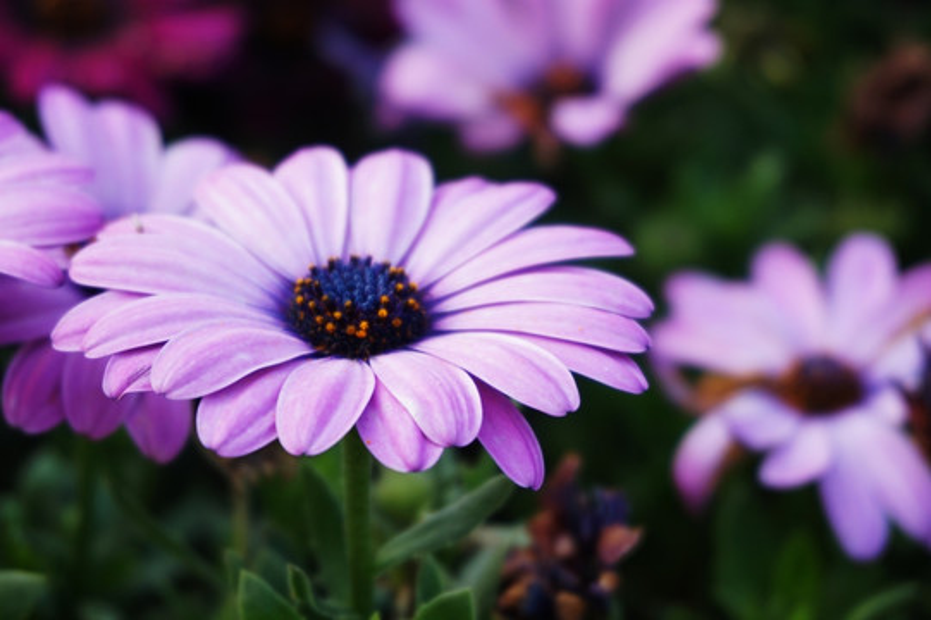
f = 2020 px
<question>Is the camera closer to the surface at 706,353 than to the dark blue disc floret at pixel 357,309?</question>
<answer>no</answer>
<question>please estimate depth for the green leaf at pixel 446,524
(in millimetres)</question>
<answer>209</answer>
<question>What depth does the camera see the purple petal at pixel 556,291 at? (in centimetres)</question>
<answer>20.8</answer>
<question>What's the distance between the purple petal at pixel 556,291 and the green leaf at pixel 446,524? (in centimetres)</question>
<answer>2.7</answer>
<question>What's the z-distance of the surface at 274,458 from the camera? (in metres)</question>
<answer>0.232</answer>
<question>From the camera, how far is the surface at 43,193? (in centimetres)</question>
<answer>21.3</answer>
